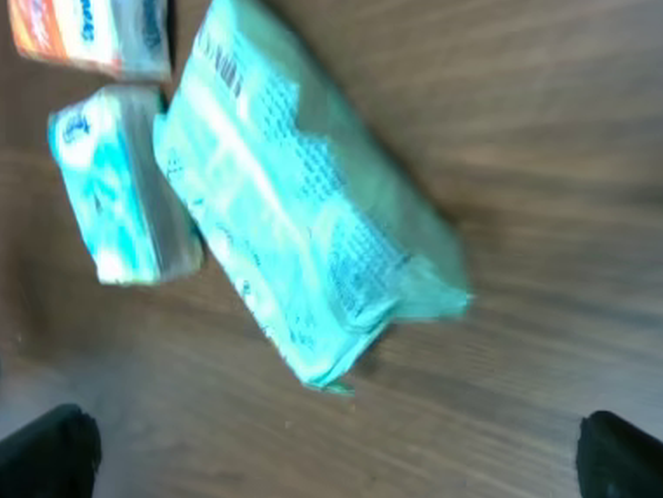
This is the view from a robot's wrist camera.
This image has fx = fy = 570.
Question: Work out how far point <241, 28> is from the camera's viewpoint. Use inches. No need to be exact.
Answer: 6 inches.

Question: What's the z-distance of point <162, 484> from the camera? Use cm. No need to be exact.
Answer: 35 centimetres.

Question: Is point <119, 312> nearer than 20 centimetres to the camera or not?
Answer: No.

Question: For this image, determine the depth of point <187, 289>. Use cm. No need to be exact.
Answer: 26 centimetres.

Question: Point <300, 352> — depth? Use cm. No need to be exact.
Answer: 18 centimetres.

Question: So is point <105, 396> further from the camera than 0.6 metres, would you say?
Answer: No.

